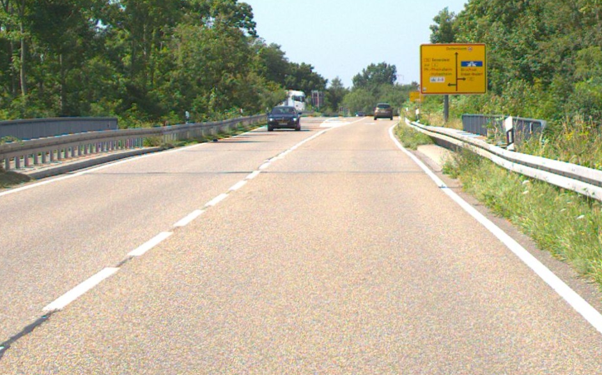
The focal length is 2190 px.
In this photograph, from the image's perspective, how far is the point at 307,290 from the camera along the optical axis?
56.3 ft

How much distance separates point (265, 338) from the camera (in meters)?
13.8

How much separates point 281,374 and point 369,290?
5.10m

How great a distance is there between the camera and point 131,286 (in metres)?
17.9

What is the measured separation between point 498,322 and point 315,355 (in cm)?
221

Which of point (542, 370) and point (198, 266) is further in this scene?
point (198, 266)

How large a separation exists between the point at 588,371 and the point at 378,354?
1.40 meters

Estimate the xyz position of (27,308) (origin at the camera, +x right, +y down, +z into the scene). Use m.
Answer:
(-1.99, 0.88, 16.02)

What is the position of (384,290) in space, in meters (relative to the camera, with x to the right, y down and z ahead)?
(0.65, 0.80, 17.09)

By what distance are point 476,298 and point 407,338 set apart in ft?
9.07

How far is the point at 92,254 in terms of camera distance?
2143 centimetres

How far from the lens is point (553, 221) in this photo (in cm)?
2377

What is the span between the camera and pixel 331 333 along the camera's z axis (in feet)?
46.5

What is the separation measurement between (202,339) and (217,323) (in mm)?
989

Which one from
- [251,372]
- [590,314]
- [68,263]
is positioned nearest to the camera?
[251,372]

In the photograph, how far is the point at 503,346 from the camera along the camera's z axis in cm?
1331

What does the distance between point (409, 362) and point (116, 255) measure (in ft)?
30.3

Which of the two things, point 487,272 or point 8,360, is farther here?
point 487,272

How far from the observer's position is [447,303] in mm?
16086

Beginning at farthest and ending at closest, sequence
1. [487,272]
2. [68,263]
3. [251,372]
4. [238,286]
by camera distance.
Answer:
[68,263] → [487,272] → [238,286] → [251,372]

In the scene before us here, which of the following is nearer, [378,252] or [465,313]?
[465,313]

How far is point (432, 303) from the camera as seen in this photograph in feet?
52.7

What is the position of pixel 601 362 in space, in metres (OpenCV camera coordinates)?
(1.71, 0.99, 12.47)
